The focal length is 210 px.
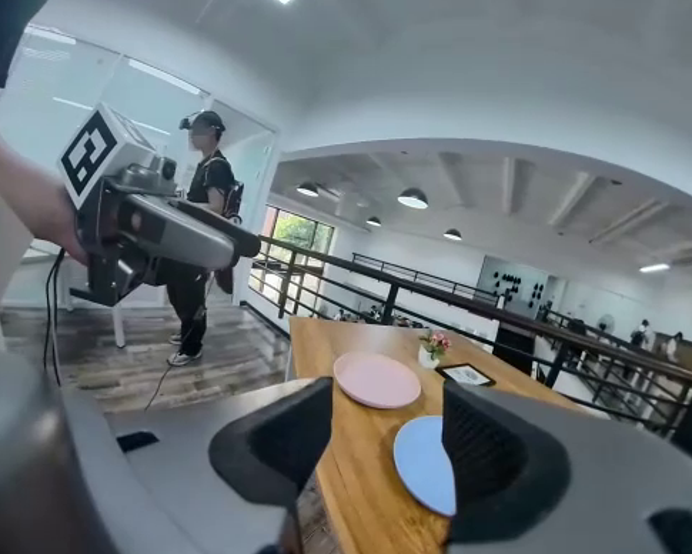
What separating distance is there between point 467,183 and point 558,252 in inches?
122.82

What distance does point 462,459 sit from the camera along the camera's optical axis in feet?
0.204

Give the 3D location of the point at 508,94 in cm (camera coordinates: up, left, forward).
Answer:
(139.5, -114.3, 103.3)

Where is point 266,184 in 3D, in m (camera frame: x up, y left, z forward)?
(1.178, 1.057, 2.667)

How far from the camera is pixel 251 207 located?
8.758 ft

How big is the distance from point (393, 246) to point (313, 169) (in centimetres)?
345.0

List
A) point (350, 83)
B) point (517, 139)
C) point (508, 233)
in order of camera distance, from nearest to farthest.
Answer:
1. point (517, 139)
2. point (350, 83)
3. point (508, 233)

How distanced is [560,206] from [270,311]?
6033 mm

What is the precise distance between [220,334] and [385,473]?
2.199m

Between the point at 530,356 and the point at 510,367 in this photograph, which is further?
the point at 530,356

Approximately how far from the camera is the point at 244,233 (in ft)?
0.701

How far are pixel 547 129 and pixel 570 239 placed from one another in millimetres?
5180

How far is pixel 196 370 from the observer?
1421 millimetres

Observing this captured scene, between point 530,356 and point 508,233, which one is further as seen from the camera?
point 508,233

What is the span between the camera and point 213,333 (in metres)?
2.016

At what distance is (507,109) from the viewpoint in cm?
104.8

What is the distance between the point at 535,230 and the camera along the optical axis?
4.309 m

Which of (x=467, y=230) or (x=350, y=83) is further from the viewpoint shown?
(x=467, y=230)

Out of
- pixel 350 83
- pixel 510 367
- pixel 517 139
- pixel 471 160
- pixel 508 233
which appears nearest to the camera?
pixel 510 367

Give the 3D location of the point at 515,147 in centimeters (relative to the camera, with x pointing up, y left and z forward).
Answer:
(91.2, -112.4, 106.4)

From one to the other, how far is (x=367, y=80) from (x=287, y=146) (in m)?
1.301

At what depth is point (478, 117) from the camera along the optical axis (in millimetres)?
1183

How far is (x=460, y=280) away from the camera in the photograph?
18.741 ft
